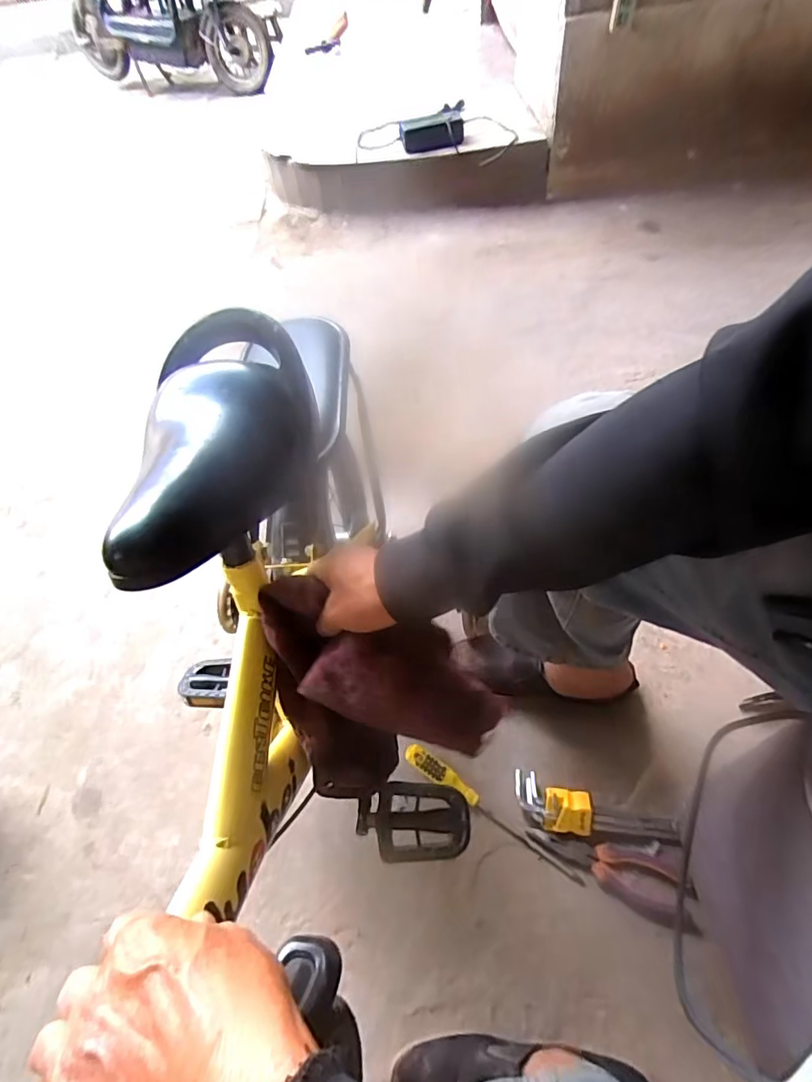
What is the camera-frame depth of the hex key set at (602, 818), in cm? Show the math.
Edges: (515, 788), (680, 844)
Real size parallel to the image plane: about 21.7 cm
Size in the image = sqrt((680 - 515)^2 + (844 - 788)^2) = 174 px
Focal length: about 510 px
Depth = focal length * real size / size in the image = 510 * 21.7 / 174 = 63.6 cm
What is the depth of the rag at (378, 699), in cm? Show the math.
Edges: (297, 575), (374, 791)
Real size parallel to the image plane: about 20.1 cm
Size in the image = sqrt((374 - 297)^2 + (791 - 575)^2) = 229 px
Depth = focal length * real size / size in the image = 510 * 20.1 / 229 = 44.8 cm
